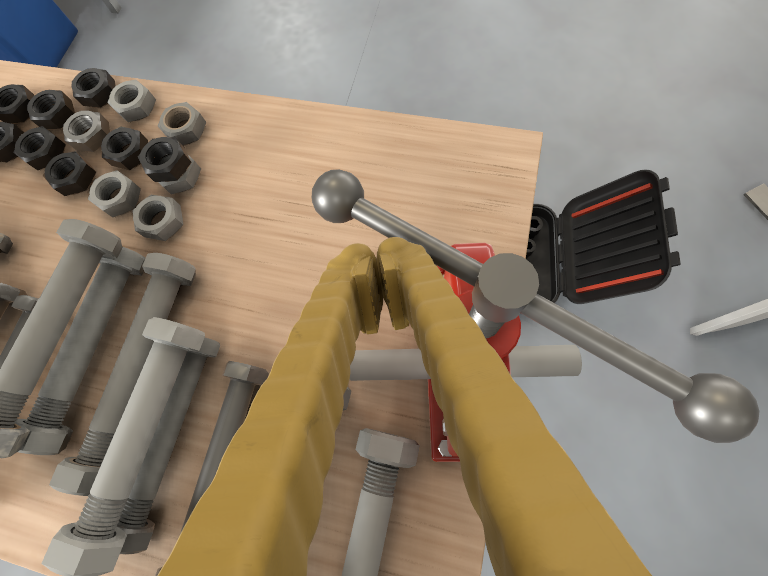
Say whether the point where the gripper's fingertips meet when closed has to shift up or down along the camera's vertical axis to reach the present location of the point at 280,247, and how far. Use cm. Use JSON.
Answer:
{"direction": "up", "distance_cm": 5.2}

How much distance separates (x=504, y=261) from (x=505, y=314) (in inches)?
1.08

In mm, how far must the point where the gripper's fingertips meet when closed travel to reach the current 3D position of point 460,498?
349

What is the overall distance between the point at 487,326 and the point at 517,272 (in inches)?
2.22

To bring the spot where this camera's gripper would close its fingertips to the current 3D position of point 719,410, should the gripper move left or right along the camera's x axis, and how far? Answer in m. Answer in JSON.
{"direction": "right", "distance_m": 0.149}

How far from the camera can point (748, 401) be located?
180 millimetres

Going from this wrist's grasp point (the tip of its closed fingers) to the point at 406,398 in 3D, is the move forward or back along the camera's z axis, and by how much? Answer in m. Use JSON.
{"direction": "forward", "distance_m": 0.274}

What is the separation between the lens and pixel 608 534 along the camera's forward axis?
2.52 inches

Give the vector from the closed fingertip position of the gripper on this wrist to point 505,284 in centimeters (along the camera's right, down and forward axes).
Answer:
(6.3, 0.4, -2.6)

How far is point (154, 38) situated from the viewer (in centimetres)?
193.1

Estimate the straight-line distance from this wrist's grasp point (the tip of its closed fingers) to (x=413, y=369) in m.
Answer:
0.238

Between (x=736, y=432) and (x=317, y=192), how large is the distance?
0.760 feet

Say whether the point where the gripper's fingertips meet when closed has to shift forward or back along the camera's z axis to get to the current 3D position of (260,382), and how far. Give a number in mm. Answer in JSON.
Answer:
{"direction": "forward", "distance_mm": 263}

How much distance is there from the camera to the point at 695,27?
1.695 metres

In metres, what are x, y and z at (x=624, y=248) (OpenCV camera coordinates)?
(0.685, -0.113, 1.178)

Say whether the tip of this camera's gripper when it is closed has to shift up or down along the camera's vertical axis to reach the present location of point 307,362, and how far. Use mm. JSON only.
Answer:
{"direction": "down", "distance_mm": 29}

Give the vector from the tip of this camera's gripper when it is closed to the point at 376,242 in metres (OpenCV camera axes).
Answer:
(-0.008, -0.058, 0.346)

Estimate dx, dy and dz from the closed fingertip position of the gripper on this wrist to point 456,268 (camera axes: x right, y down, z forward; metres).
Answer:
(0.041, -0.005, -0.012)

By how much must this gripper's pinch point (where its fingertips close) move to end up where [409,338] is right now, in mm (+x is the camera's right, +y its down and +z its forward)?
(35, 71, 298)

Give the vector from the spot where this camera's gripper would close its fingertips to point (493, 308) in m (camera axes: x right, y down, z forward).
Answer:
(0.058, 0.016, -0.024)
